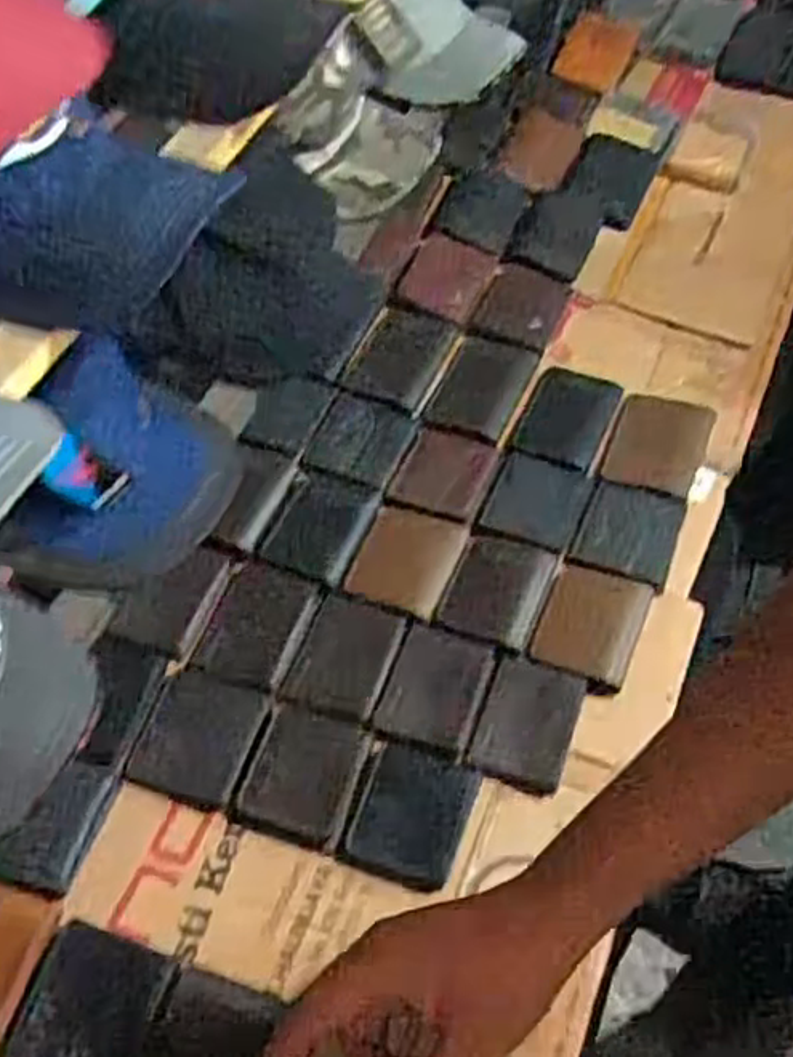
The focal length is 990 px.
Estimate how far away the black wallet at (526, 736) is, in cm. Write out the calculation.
Endpoints: (548, 668), (506, 785)
Actual size ≈ 11.2 cm
Size in pixels = sqrt((548 - 506)^2 + (785 - 668)^2) = 124 px
Distance = focal length * actual size / size in pixels = 990 * 11.2 / 124 = 89.4 cm
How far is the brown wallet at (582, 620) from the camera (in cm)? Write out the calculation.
Endpoints: (611, 575), (570, 676)
Actual size ≈ 10.4 cm
Size in pixels = sqrt((611 - 570)^2 + (676 - 575)^2) = 109 px
Distance = focal length * actual size / size in pixels = 990 * 10.4 / 109 = 94.5 cm
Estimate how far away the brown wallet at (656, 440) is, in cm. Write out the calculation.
Endpoints: (609, 433), (706, 456)
Actual size ≈ 10.6 cm
Size in pixels = sqrt((706 - 609)^2 + (456 - 433)^2) = 100 px
Distance = focal length * actual size / size in pixels = 990 * 10.6 / 100 = 104.9 cm
